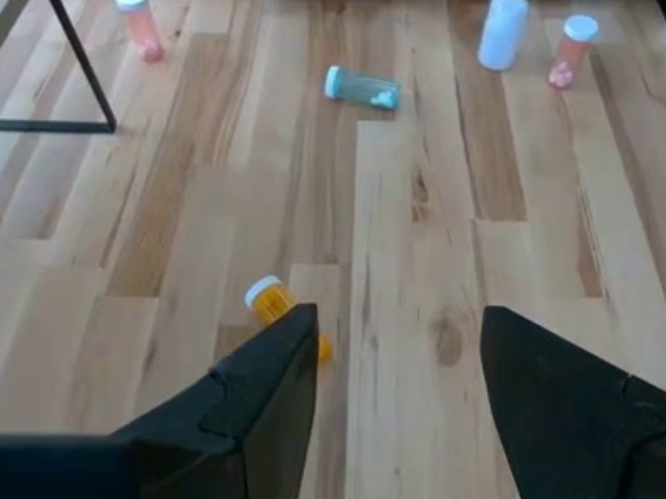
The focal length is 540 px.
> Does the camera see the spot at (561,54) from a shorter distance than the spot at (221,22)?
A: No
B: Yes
B
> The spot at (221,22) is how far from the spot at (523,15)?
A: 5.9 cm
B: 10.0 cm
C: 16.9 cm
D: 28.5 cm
D
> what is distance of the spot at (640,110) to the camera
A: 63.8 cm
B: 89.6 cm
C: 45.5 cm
C
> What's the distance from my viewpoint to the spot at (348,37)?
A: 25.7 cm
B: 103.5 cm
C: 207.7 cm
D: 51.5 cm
D
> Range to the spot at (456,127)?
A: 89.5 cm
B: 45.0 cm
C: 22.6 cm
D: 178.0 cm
B
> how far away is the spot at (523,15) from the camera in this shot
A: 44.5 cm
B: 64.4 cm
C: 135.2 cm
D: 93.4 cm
A
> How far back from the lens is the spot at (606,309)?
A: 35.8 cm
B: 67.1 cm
A
